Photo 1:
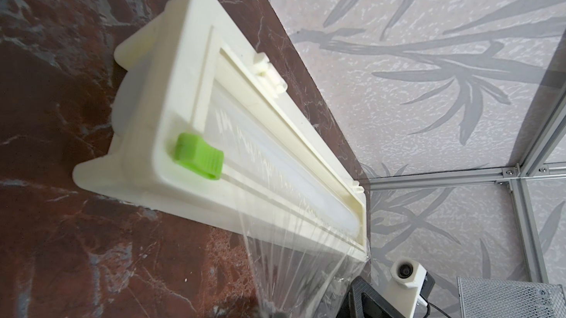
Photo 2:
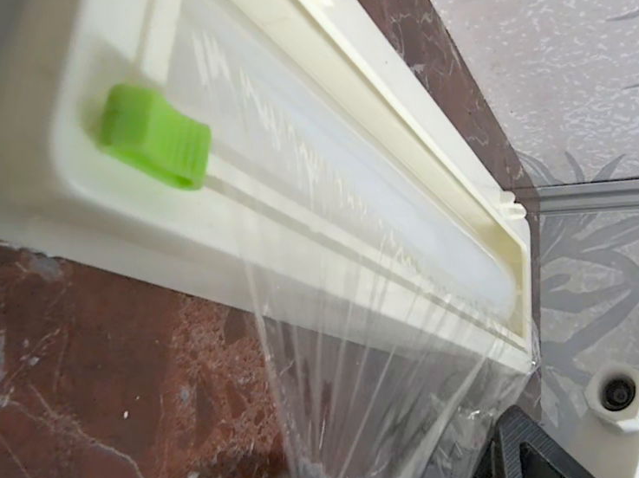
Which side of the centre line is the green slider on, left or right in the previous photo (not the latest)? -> left
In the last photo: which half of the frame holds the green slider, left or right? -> left
